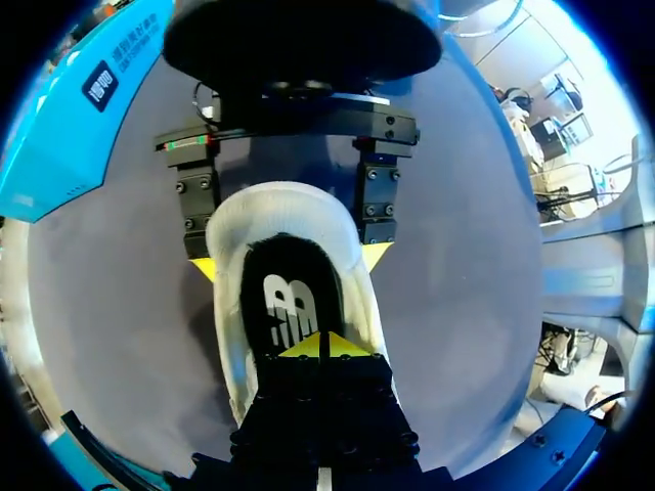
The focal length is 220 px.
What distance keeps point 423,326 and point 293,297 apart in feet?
0.439

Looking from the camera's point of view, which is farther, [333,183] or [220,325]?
[333,183]

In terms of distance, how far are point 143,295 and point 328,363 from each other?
174mm

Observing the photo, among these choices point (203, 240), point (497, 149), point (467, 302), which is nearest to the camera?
point (203, 240)

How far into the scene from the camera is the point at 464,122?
0.724 feet

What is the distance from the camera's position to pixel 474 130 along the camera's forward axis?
0.223 metres

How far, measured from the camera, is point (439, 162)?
0.202m

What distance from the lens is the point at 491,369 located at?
0.643ft

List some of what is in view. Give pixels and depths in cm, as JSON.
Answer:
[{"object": "black insole", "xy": [286, 301], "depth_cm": 12.2}]

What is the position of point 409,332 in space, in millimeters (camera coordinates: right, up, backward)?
(77, -76, -178)

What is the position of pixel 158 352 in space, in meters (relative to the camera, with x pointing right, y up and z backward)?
(-0.154, -0.093, -0.137)

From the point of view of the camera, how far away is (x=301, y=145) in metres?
0.177

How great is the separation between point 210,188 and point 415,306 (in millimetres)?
183

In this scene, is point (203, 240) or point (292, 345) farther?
point (292, 345)

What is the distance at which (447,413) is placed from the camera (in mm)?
180

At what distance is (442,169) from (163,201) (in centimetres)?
28.3

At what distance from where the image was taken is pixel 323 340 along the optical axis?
104 millimetres

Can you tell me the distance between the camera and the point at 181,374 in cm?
14.0
